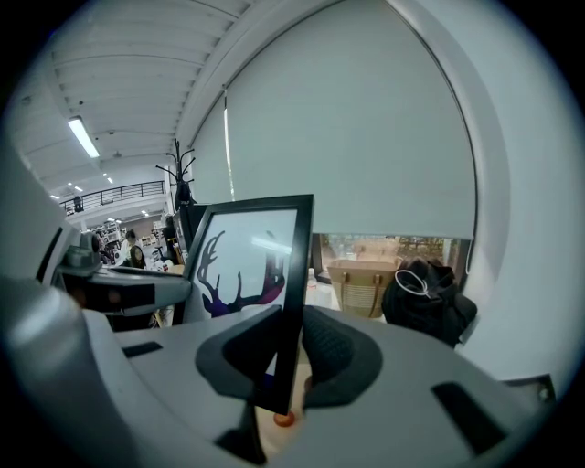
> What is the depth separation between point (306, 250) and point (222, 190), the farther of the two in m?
1.308 m
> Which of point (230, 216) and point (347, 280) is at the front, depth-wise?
Point (230, 216)
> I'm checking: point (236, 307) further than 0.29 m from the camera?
No
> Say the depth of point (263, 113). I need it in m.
0.841 m
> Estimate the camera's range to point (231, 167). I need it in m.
1.230 m
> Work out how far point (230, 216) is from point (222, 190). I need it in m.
1.551 m
